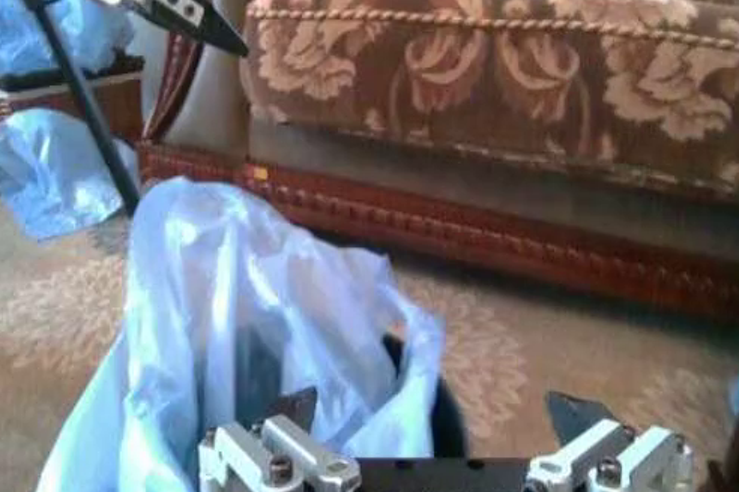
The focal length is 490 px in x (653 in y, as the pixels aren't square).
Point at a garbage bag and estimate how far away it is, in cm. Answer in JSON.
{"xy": [39, 161], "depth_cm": 119.2}
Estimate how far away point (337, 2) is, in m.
0.87
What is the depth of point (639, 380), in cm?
87.3
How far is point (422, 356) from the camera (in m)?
0.35
